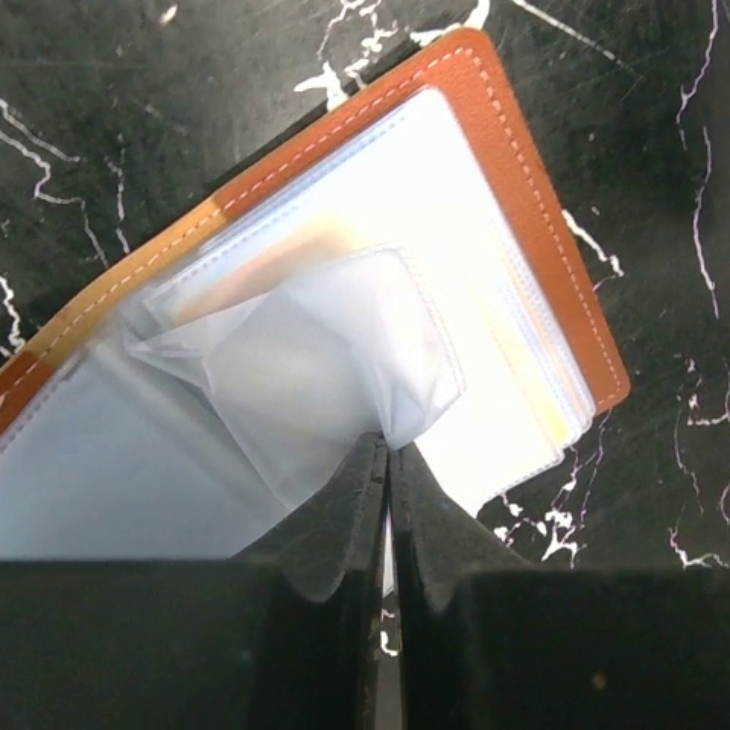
Operator: What's the spacing between the jaw tips and the card holder at pixel (219, 380) (centimeters)?
Robot: 4.1 cm in a straight line.
